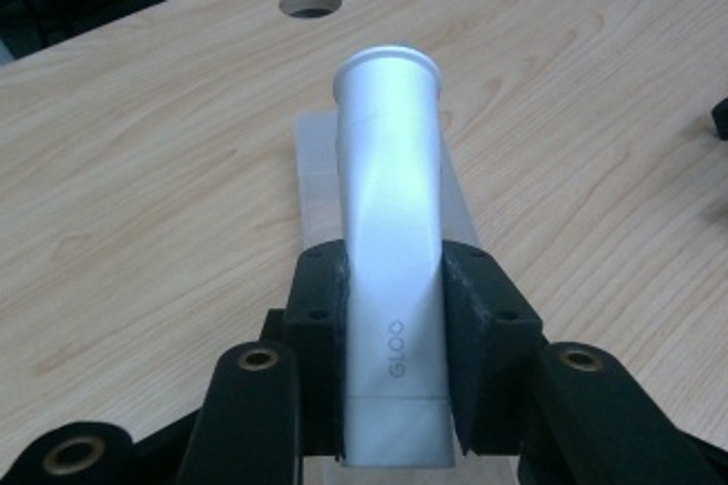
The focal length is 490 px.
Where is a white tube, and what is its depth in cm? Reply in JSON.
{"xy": [389, 213], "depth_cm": 10.4}
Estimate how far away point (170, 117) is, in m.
0.30
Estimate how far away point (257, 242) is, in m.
0.24
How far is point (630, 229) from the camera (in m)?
0.24
